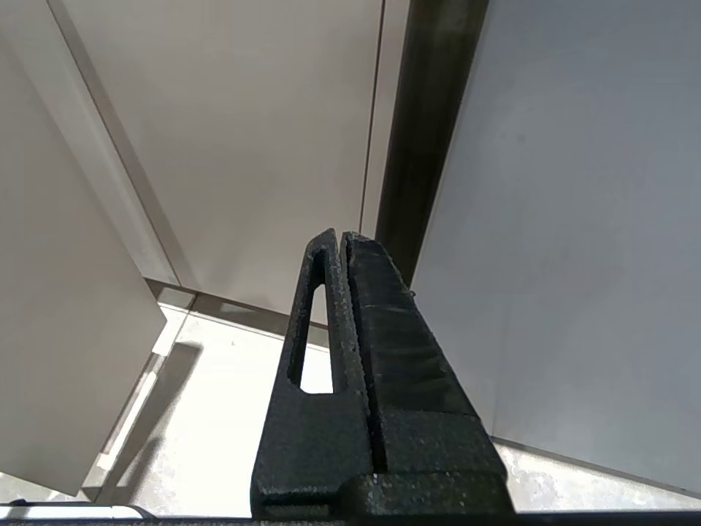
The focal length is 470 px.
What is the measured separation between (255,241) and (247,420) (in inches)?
13.56

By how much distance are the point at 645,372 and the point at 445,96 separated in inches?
14.65

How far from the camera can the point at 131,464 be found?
2.471ft

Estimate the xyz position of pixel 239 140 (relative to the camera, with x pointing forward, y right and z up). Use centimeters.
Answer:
(48.8, -11.9, 12.9)

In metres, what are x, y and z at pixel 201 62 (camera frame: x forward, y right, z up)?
(0.417, -0.136, 0.183)

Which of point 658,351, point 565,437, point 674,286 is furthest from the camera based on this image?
point 565,437

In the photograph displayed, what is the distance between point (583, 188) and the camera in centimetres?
33.7

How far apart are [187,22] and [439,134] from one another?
236 mm

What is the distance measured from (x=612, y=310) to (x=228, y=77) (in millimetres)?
405

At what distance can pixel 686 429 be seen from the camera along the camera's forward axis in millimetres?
576

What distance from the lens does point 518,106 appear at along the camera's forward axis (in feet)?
0.977

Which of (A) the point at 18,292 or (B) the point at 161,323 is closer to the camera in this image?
(A) the point at 18,292

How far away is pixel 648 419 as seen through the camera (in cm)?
58.2

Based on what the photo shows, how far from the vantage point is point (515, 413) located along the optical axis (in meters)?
0.664

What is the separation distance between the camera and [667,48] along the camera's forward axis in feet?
0.831

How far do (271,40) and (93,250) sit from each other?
347 millimetres

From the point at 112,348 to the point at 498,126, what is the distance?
0.588 meters

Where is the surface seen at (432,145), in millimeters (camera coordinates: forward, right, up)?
(349, 58, 85)

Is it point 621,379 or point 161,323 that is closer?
point 621,379

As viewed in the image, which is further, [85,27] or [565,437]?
[565,437]

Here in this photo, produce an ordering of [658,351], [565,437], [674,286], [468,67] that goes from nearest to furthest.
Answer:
[468,67]
[674,286]
[658,351]
[565,437]

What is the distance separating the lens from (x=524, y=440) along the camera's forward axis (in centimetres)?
73.8

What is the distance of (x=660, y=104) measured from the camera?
0.277 m
